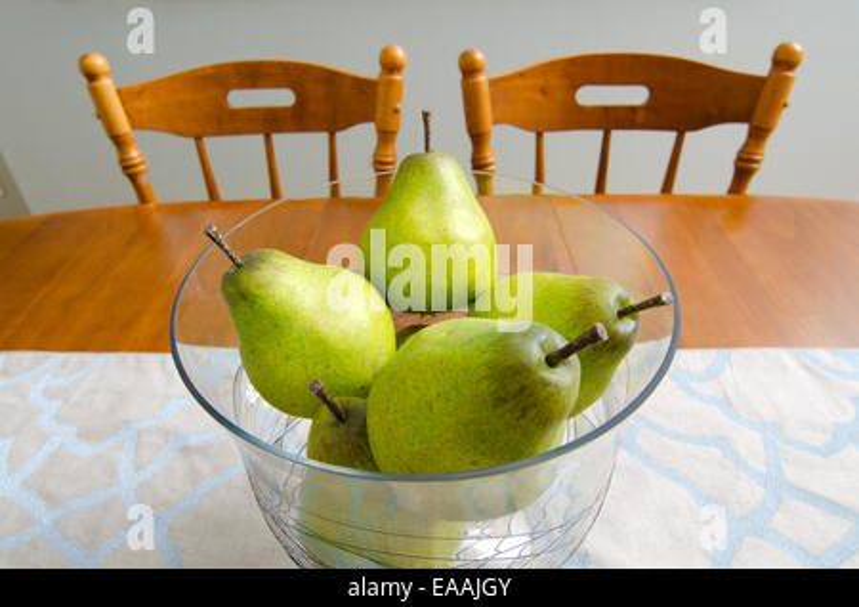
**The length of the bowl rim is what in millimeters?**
About 241 mm

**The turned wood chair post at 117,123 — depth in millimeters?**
About 922 mm

